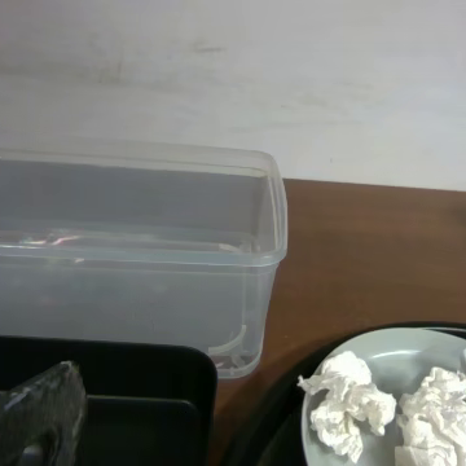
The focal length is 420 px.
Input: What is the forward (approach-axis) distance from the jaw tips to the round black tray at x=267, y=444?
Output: approx. 10.5 cm
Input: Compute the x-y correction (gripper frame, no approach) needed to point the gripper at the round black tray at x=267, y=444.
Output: left: 1.5 cm, then down: 16.0 cm
